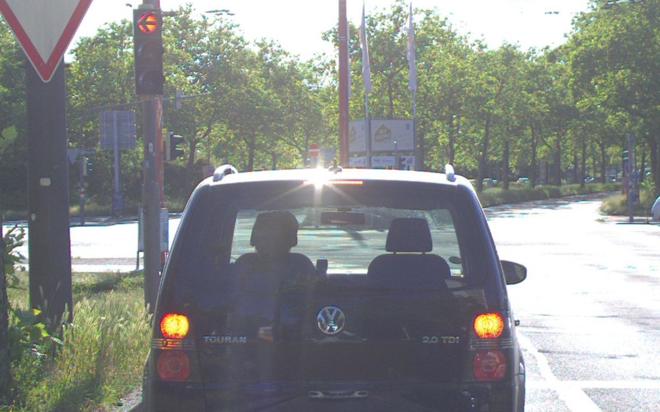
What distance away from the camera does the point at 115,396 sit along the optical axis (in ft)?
41.2

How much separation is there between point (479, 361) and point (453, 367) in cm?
12

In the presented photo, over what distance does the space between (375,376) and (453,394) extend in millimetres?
339

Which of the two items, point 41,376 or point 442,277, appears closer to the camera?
point 442,277

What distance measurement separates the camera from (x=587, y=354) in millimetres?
17960

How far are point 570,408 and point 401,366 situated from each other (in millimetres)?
5484

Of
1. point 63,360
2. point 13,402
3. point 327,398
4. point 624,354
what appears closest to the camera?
point 327,398

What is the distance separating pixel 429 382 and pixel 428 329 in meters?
0.22

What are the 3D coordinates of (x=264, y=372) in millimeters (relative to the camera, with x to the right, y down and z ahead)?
(-275, 700, 8041)

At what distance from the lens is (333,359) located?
26.5 ft

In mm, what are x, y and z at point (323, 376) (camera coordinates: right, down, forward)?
(-28, 714, 7984)

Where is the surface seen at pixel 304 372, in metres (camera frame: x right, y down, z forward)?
(-0.11, 0.70, 8.07)

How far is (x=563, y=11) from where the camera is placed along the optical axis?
133ft

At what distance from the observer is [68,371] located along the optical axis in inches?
536

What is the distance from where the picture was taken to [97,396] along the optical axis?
12.5 metres

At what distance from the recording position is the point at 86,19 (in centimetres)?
1458

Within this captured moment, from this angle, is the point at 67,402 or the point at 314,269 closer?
the point at 314,269

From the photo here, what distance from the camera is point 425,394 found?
797cm

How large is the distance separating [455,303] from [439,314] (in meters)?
0.08

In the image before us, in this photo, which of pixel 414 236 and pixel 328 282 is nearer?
pixel 414 236

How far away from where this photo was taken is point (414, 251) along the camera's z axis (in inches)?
320

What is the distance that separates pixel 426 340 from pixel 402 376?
0.18m

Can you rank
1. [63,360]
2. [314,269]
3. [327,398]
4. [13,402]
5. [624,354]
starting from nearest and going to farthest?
1. [327,398]
2. [314,269]
3. [13,402]
4. [63,360]
5. [624,354]
